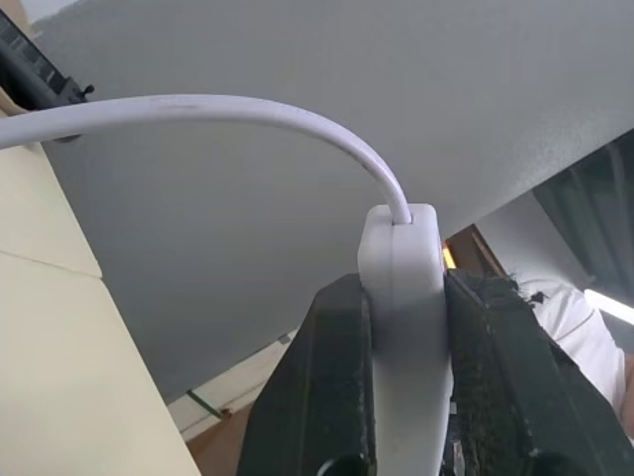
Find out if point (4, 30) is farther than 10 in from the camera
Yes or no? Yes.
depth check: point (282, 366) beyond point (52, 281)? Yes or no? No.
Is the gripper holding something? Yes, it has a white object with a cable between its fingers.
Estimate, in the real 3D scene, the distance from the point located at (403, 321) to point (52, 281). Best guess: 18.7 in.
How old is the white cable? Can't tell from the photo.
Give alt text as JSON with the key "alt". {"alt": "Black gripper fingers holding a white block-shaped object with a white cable curving from its end, above a grey surface."}
